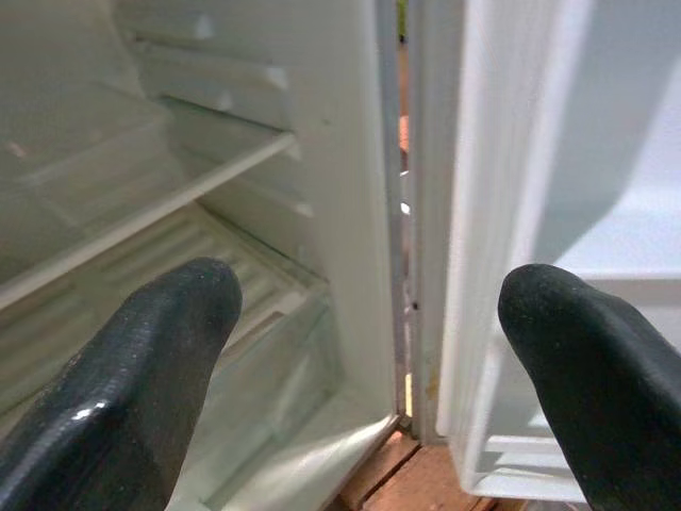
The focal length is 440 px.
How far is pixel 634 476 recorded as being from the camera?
0.063 meters

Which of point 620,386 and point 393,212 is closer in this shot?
point 620,386

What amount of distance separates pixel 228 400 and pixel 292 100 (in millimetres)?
292

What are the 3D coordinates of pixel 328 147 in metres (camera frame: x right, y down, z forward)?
(-0.012, -0.085, 0.345)

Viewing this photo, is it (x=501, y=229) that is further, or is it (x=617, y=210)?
(x=617, y=210)

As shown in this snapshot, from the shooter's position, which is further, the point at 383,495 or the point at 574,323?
the point at 383,495

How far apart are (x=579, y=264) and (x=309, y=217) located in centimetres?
24.4

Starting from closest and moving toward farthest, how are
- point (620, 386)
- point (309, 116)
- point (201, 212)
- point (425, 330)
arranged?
point (620, 386), point (309, 116), point (425, 330), point (201, 212)

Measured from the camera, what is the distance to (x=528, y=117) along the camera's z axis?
0.185m

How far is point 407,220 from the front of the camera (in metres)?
0.346

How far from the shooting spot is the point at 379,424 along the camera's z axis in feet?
1.879

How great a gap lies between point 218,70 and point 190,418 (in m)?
0.363

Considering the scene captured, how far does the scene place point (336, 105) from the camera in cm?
31.3

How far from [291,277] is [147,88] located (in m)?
0.264

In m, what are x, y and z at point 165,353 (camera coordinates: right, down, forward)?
(-0.027, 0.015, 0.065)

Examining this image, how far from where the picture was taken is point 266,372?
459mm

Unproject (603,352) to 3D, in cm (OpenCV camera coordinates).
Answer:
(4.1, 1.6, 6.8)

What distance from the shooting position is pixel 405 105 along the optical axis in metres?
0.278

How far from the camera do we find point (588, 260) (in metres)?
0.251

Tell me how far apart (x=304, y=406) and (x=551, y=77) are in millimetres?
491

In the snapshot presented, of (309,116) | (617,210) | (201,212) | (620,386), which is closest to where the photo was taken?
(620,386)

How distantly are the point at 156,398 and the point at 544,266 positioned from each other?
0.079m

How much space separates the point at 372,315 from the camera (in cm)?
46.1
